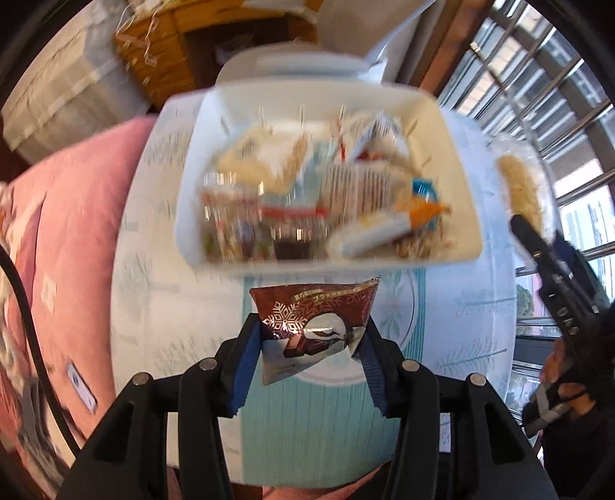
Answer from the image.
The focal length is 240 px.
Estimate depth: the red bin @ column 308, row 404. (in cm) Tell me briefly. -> No red bin in view, so I can't say.
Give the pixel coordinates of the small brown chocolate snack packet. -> column 313, row 323
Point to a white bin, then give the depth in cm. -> column 467, row 215, 22.6 cm
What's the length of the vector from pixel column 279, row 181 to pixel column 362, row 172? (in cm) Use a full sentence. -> A straight line from pixel column 279, row 181 to pixel column 362, row 172 would be 9.2 cm long.
